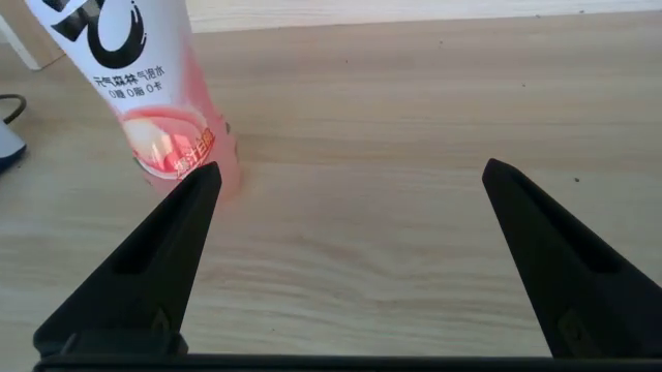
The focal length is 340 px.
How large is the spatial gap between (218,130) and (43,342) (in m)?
0.169

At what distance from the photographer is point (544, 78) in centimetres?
33.2

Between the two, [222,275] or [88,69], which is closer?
[88,69]

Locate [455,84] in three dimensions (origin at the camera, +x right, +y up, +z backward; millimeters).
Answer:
(124, 102, -335)

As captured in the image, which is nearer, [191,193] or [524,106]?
[191,193]

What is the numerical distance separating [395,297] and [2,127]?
364 millimetres

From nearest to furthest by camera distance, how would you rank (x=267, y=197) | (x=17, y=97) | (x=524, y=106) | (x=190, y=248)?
(x=190, y=248), (x=267, y=197), (x=524, y=106), (x=17, y=97)

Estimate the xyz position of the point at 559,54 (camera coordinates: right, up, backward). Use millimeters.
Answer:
(246, 143, -361)

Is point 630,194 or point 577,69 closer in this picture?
point 630,194

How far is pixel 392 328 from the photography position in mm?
176

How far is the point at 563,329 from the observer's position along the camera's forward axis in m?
0.079

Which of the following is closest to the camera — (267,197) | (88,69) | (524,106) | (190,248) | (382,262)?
(190,248)

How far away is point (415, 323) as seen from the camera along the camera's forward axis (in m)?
0.177

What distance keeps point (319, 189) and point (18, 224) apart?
9.02 inches

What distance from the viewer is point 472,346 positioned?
16.7 centimetres

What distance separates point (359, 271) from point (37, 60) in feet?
1.821

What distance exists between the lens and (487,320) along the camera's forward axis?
17.4 centimetres

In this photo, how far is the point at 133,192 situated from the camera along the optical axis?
0.267 meters

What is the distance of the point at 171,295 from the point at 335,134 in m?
0.228

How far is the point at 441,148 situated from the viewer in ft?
0.880

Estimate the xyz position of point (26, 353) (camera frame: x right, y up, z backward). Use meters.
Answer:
(-0.168, -0.092, -0.185)

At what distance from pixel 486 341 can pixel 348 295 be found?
0.242 feet

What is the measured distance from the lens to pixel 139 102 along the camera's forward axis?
0.175 m
